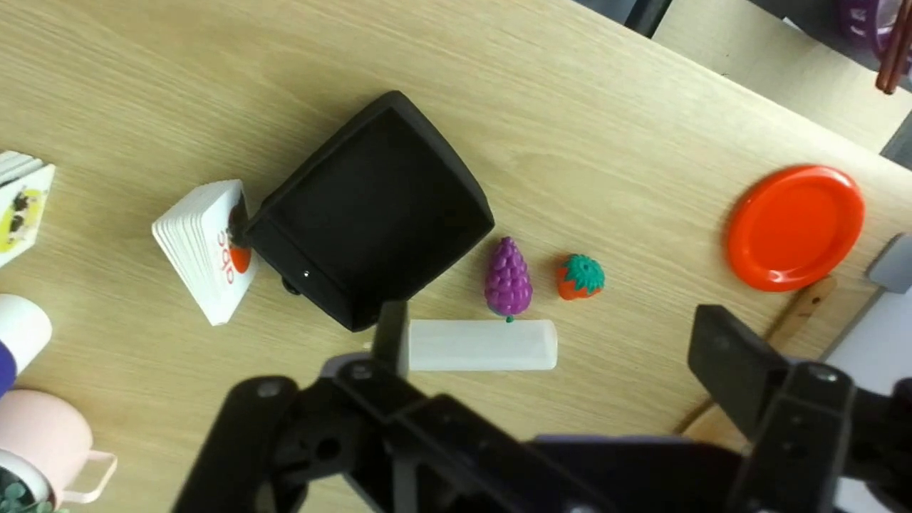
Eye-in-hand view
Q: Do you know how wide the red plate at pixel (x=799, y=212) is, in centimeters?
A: 13.7cm
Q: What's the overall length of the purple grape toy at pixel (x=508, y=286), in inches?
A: 2.7in
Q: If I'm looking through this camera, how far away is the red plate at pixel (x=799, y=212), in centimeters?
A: 52.1cm
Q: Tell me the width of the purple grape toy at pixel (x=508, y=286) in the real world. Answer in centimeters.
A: 4.2cm
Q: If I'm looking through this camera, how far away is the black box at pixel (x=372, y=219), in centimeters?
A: 48.9cm
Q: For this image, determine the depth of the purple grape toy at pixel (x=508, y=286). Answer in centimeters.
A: 49.1cm
